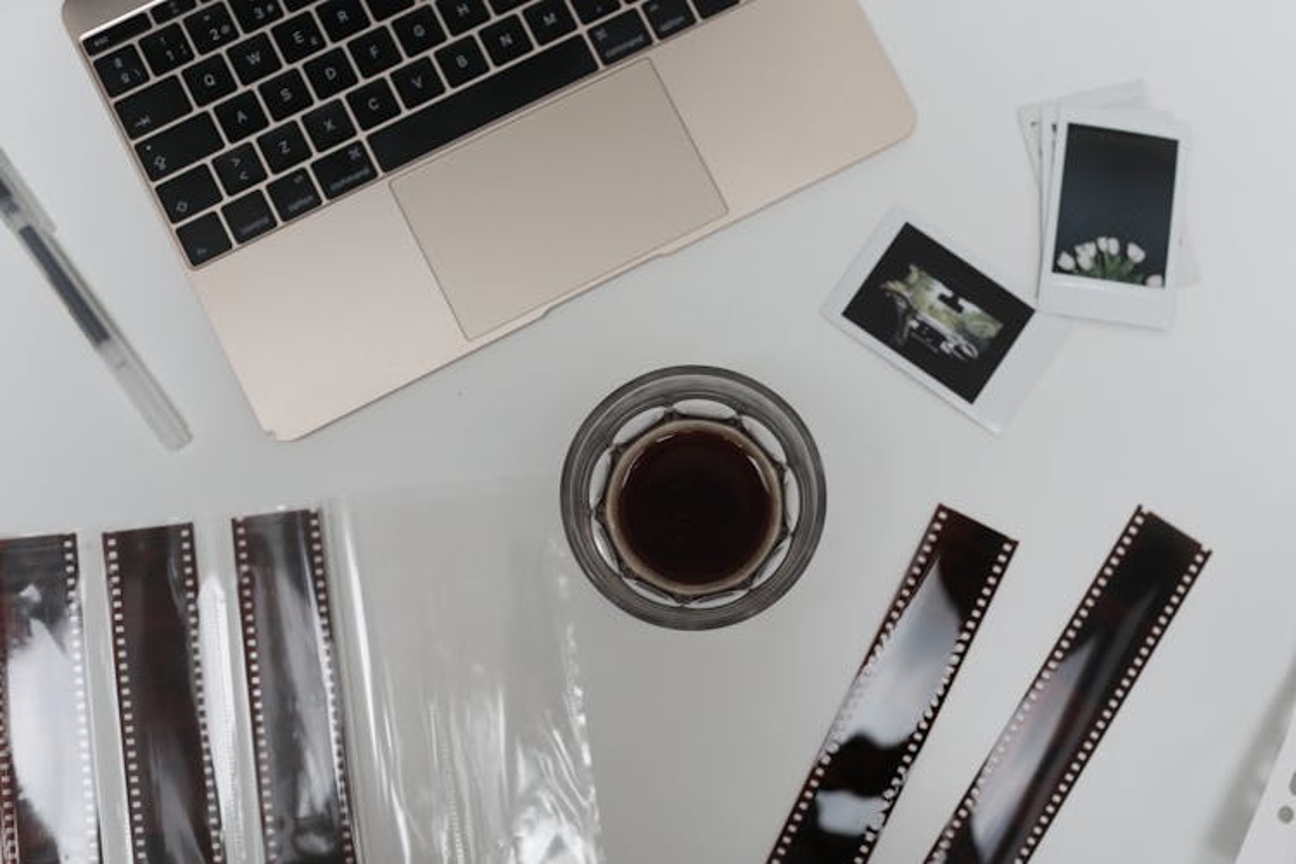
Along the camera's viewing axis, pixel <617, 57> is sixty-seven centimetres out.
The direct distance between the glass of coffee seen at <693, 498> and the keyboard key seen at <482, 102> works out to seventeen centimetres.
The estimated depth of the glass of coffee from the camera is sixty-eight centimetres.
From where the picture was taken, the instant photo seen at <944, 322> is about sixty-nine centimetres away.
